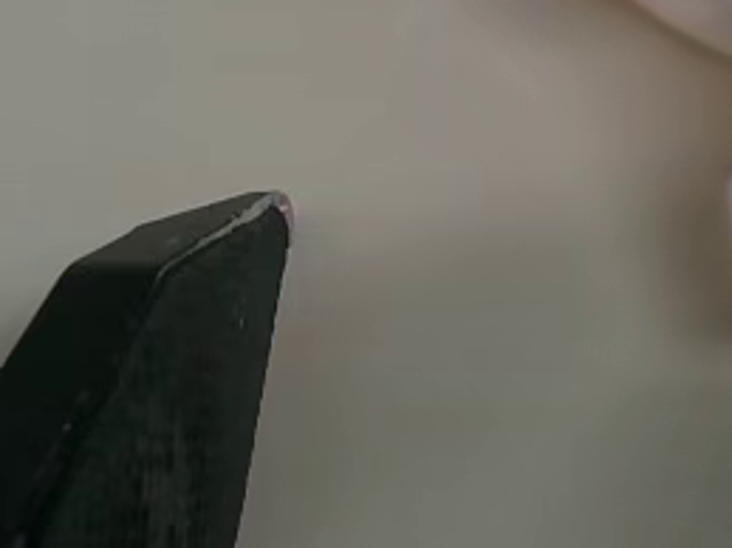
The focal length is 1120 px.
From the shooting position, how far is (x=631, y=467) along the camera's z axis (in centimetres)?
11.9

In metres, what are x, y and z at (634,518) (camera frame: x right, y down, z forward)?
(0.028, 0.025, 0.116)

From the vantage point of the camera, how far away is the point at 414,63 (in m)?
0.135

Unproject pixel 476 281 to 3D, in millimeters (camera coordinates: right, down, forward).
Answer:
(12, 1, 123)

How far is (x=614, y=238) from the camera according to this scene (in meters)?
0.130

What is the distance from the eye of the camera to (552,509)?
0.114 meters

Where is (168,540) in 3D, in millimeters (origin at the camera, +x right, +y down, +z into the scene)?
(-12, 17, 77)

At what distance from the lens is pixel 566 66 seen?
139mm

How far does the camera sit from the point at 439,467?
0.111 m

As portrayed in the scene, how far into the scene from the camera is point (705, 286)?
130 millimetres

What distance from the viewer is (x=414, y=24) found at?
0.137 m

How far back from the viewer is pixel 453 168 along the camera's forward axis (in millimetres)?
129
